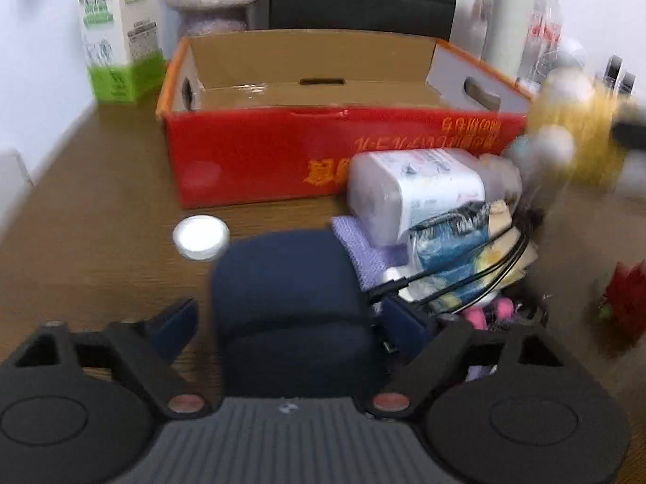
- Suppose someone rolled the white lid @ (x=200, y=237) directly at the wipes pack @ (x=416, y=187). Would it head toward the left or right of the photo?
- Right.
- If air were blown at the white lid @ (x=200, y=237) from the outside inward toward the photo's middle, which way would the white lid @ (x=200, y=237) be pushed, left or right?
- Right.
